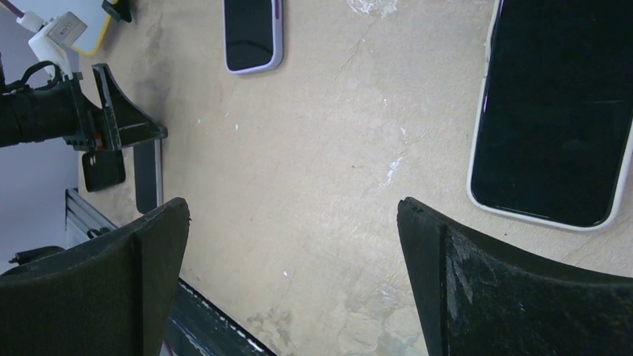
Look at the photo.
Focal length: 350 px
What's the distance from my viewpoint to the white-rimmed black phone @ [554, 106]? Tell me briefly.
7.8 inches or so.
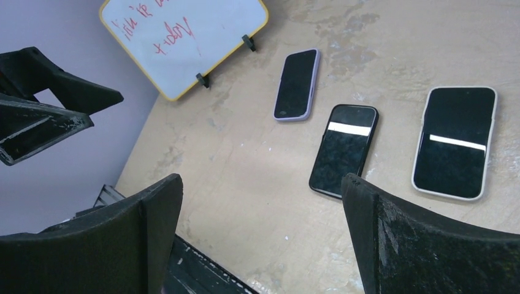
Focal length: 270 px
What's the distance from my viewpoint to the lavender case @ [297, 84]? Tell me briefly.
20.0 inches or so.
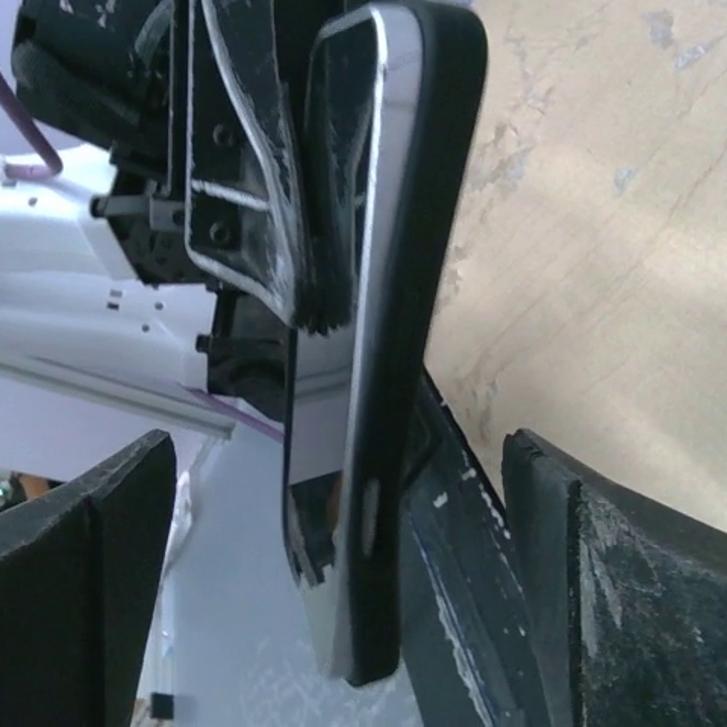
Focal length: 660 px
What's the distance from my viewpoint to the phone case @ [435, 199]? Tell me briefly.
4.4 inches or so.
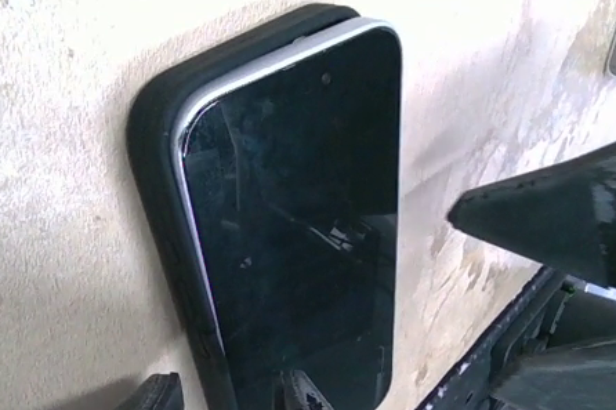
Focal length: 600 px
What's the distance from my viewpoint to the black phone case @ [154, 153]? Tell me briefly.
4.7 inches or so.
